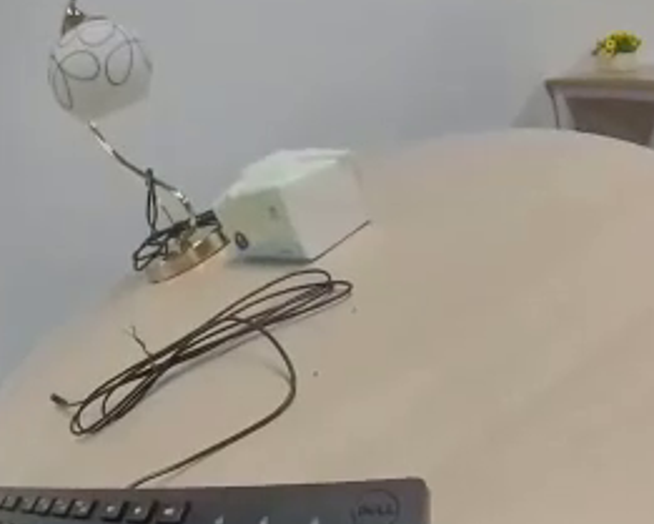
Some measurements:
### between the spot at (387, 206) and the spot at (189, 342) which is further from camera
The spot at (387, 206).

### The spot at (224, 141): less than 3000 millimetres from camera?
Yes.

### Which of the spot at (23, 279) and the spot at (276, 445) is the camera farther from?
The spot at (23, 279).

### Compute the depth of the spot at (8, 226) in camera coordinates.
1079 millimetres.

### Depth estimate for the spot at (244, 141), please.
1283 millimetres.

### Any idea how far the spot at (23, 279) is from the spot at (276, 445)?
1408 millimetres.

